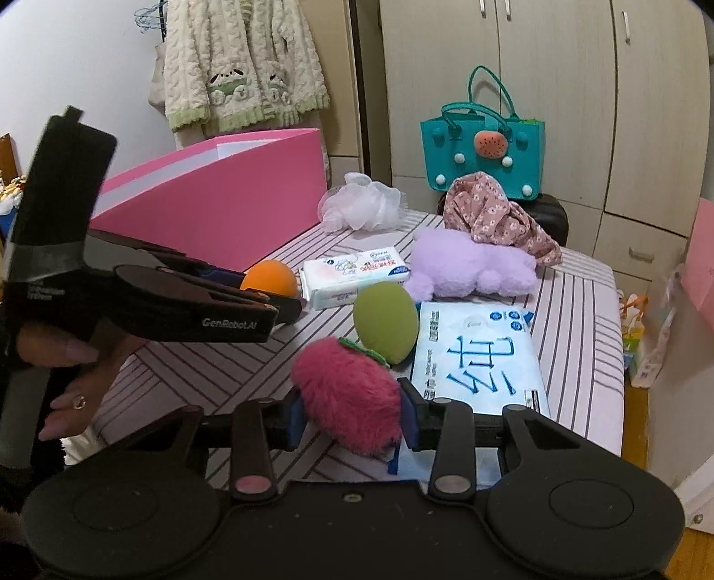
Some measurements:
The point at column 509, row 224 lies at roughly 24.3 cm from the camera.
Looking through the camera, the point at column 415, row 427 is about 10.3 cm away.
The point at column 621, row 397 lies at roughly 15.4 cm from the camera.
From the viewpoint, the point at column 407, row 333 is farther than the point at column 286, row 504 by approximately 13.3 cm.
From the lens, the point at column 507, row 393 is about 15.1 cm away.
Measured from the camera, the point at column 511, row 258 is 23.4 cm away.
